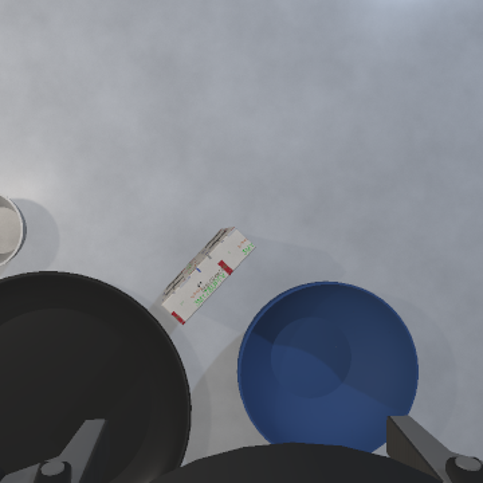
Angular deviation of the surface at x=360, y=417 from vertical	38 deg
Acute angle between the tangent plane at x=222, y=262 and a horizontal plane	0 deg
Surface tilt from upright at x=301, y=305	51 deg
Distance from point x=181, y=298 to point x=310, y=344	180 mm
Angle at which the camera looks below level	82 deg
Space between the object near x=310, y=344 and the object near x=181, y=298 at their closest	49 mm
